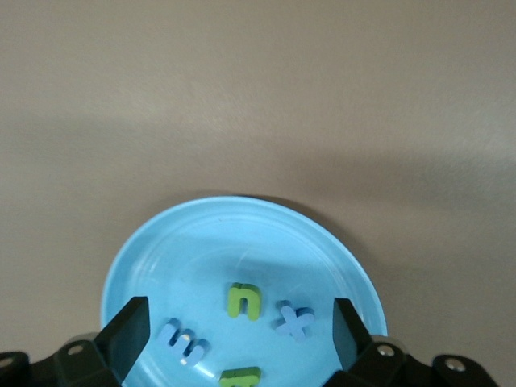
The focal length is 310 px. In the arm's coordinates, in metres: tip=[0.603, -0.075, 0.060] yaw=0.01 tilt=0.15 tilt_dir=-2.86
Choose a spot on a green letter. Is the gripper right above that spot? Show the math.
Green letter: at (240, 290)
Going straight down, the gripper lands at: (258, 272)
Error right in the picture ≈ -0.012 m
Error up in the picture ≈ -0.011 m
Picture right, in the arm's axes = (cos(yaw), sin(yaw)) = (cos(0.01), sin(0.01)) = (1.000, 0.010)
Picture up, in the arm's axes = (-sin(yaw), cos(yaw)) = (-0.010, 1.000)
Move = error right × picture right + error up × picture up = -0.012 × (1.000, 0.010) + (-0.011) × (-0.010, 1.000) = (-0.012, -0.011) m
Goal = tip + move = (0.603, -0.075) + (-0.012, -0.011) = (0.591, -0.086) m
Length of the move = √((-0.012)² + (-0.011)²) = 0.016 m
Lined up (within 0.02 m)? 0.016 < 0.02, so yes
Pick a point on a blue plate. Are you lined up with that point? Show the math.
Blue plate: at (206, 245)
Going straight down, the gripper lands at: (258, 272)
Error right in the picture ≈ -0.038 m
Error up in the picture ≈ 0.019 m
Picture right, in the arm's axes = (cos(yaw), sin(yaw)) = (cos(0.01), sin(0.01)) = (1.000, 0.010)
Picture up, in the arm's axes = (-sin(yaw), cos(yaw)) = (-0.010, 1.000)
Move = error right × picture right + error up × picture up = -0.038 × (1.000, 0.010) + 0.019 × (-0.010, 1.000) = (-0.038, 0.019) m
Goal = tip + move = (0.603, -0.075) + (-0.038, 0.019) = (0.565, -0.056) m
Length of the move = √((-0.038)² + 0.019²) = 0.042 m
Lined up (within 0.02 m)? 0.042 ≥ 0.02, so no
